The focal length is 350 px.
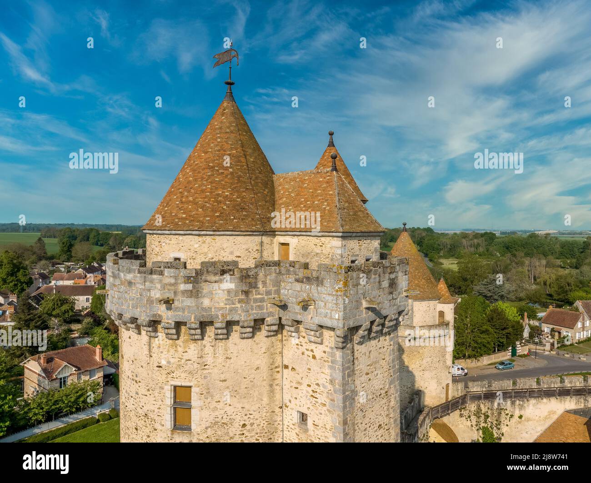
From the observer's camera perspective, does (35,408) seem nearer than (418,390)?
No

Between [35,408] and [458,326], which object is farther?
[458,326]

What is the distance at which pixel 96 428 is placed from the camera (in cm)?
3616

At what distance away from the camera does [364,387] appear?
1164 centimetres

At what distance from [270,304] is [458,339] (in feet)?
154

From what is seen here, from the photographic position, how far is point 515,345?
176 feet

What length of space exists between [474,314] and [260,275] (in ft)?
179

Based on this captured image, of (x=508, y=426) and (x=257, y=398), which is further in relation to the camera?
(x=508, y=426)

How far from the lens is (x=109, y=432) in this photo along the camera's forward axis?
3491 centimetres

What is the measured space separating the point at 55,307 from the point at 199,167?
6086cm

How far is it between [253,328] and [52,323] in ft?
196

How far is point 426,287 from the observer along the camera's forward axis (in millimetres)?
24641

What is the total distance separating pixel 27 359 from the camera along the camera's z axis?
47281mm

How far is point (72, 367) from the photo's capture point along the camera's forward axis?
41.5 metres

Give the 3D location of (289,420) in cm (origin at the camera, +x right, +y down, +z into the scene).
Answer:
(-19, 601, 1177)

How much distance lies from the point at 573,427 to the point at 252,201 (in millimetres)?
32505

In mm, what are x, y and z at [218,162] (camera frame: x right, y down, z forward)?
(-2858, -2917, 13055)

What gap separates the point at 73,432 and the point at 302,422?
35.9 m

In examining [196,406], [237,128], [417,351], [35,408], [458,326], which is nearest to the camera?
[196,406]

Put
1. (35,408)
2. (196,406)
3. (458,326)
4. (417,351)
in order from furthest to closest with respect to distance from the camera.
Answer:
(458,326), (35,408), (417,351), (196,406)

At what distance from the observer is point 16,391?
117 feet

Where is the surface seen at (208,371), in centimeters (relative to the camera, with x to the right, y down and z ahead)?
(-274, 412, 1116)
